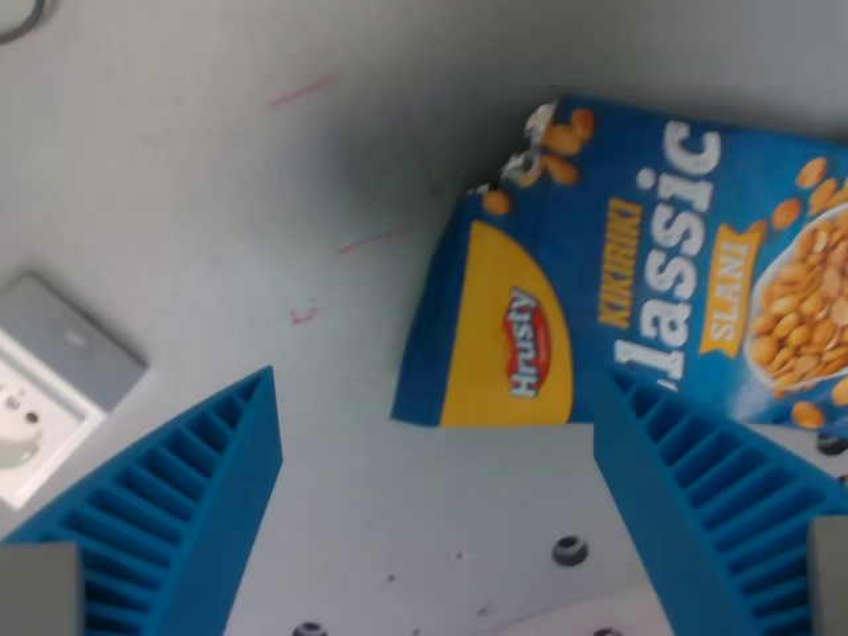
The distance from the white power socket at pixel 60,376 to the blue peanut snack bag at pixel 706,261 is 255 mm.
